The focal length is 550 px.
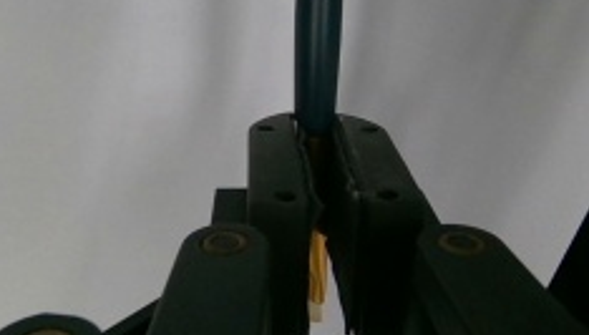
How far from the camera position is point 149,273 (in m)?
0.15

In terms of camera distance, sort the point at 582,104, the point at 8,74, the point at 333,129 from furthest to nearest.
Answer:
the point at 582,104, the point at 8,74, the point at 333,129

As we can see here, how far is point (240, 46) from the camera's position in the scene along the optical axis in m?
0.14

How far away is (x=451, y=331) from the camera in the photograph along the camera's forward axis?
6.4 centimetres

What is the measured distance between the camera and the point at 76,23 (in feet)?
0.43

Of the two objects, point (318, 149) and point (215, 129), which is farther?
point (215, 129)

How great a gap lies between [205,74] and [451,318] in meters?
0.10

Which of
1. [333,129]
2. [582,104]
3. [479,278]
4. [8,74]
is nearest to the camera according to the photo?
[479,278]

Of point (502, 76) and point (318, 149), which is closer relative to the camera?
point (318, 149)

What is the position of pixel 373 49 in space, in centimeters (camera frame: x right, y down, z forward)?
(2.1, -3.1, 14.2)

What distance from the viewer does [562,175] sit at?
0.16 metres

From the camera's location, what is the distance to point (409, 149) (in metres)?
0.15

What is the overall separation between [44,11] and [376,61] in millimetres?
83

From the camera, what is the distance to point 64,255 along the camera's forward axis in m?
0.15

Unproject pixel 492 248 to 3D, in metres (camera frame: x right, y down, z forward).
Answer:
(0.026, 0.011, 0.073)

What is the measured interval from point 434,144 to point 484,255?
0.09 metres

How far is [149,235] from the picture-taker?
15.1cm

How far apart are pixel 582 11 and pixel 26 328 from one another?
150 mm

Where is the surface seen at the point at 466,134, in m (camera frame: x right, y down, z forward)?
(0.048, -0.009, 0.154)

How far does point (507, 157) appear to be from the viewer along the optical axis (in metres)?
0.16

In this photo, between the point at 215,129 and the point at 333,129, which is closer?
the point at 333,129
